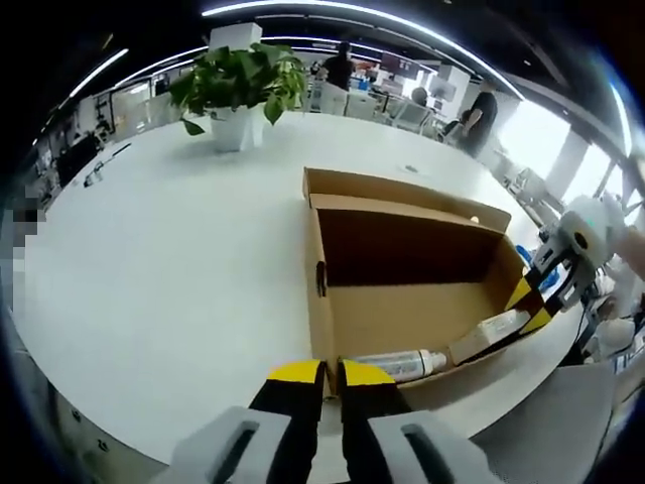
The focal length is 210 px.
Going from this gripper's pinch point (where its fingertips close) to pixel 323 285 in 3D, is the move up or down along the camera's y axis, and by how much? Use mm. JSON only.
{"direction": "up", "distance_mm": 35}

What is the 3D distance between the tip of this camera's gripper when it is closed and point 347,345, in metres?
0.084

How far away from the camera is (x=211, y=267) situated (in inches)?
9.24

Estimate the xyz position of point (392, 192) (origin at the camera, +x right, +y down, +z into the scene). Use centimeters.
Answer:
(10.4, -12.3, 34.3)

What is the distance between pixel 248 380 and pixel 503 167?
4.807 metres

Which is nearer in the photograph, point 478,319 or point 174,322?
point 174,322

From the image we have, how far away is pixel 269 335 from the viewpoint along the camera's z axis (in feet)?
0.654

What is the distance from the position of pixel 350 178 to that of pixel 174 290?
29.9 centimetres

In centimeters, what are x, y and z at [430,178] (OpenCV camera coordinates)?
(28.1, -24.1, 52.7)

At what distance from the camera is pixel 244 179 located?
367 millimetres

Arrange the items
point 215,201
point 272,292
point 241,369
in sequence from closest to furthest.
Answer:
point 241,369
point 272,292
point 215,201

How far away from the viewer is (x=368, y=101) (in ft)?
7.462

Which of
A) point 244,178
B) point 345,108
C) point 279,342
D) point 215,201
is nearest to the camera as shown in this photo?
point 279,342

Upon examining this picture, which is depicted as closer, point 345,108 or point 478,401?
point 478,401

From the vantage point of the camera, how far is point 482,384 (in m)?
0.187

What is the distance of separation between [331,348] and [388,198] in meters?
0.301

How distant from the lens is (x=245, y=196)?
33.3 cm

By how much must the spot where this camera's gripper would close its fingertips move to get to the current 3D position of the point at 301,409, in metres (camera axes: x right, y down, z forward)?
(-0.009, 0.004, -0.060)

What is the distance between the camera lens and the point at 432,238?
0.750ft

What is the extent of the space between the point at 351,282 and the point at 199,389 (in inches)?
8.10

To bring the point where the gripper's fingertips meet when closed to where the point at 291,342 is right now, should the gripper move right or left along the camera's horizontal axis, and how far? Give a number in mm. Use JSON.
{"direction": "left", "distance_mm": 38}

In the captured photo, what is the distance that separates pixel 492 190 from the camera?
660 mm

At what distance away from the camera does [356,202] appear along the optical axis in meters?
0.308

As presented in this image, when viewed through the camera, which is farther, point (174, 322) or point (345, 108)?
point (345, 108)

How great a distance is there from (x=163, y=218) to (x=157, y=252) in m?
0.083

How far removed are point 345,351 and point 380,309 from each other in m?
0.068

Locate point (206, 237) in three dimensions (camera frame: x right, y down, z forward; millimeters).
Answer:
(-180, -37, 263)
